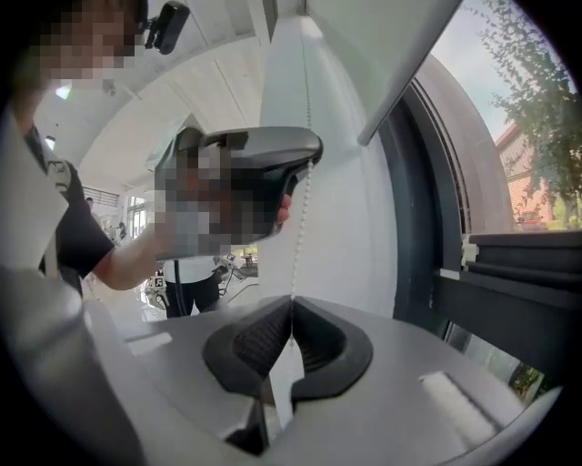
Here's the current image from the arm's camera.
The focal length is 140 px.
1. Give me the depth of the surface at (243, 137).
10.7 centimetres.
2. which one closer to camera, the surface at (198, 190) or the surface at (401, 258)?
The surface at (198, 190).
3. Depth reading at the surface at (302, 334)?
7.1 centimetres.
